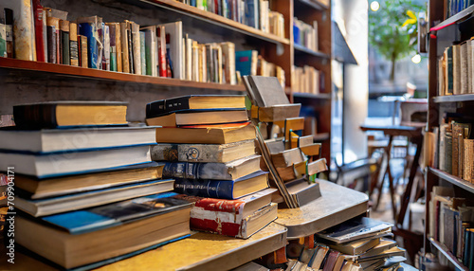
From where the picture was taken, the thick book at [91, 198] is about 32.8 in away.
The camera sees the dark blue book at [223, 187] at a depth of 37.7 in.
The dark blue book at [223, 187] lies at a distance from the point at [144, 161] of about 5.9 in.
In camera coordinates, the point at [130, 49] has a depth of 54.3 in.
The distance between the lens and the red book at [234, 214] is 36.2 in.
Straight-line distance, the red book at [234, 214] to the thick book at [91, 198]: 9.7 in.
Between the point at [25, 16] and the point at [42, 200], the nearer to the camera turns out to be the point at [42, 200].
The actual distance between the point at [25, 16] and the point at [130, 49] is close to 12.8 in.
